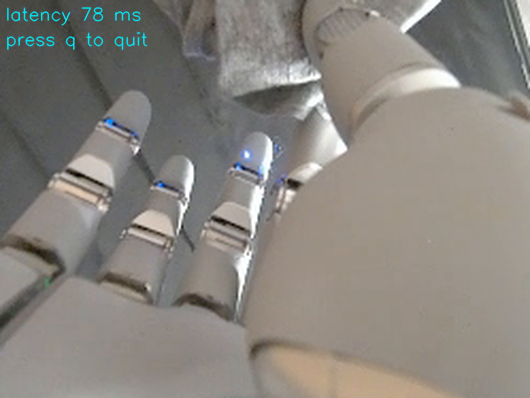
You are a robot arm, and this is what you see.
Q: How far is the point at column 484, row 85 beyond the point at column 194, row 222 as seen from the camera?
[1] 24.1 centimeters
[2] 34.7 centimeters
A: 2
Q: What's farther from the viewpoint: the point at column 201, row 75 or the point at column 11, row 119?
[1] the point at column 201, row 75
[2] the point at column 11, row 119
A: 1
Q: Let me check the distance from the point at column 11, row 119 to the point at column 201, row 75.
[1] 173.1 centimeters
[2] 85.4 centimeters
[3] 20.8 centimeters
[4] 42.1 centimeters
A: 3
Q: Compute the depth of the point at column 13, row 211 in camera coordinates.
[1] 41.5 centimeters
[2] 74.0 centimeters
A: 1
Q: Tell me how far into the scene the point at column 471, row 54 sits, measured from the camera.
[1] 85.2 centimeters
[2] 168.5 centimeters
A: 1
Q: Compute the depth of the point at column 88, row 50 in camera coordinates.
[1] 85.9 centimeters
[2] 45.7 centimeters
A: 2
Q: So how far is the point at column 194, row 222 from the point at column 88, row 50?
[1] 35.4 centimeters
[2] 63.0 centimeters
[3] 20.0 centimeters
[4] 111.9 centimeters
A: 3
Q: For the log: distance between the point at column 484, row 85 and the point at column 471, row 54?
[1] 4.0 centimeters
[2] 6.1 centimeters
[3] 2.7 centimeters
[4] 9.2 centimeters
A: 2
